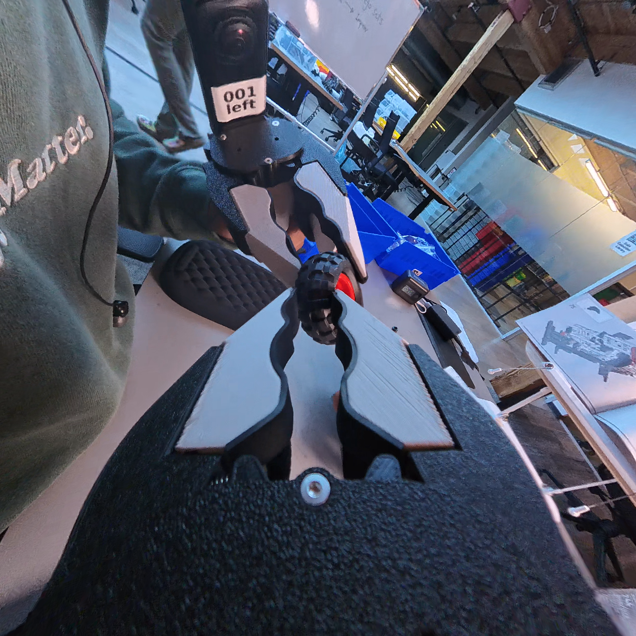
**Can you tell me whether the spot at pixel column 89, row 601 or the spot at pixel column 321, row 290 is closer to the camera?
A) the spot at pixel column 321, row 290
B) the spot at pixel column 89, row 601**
B

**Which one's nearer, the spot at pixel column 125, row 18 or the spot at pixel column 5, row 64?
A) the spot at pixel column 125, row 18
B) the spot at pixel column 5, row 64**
B

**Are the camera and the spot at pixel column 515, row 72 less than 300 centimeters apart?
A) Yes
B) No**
B

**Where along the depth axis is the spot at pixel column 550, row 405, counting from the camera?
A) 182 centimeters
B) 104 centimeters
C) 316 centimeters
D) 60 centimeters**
C

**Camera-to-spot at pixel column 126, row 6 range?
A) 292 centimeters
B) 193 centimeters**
A

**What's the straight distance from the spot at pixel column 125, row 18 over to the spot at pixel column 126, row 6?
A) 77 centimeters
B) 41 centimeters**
B

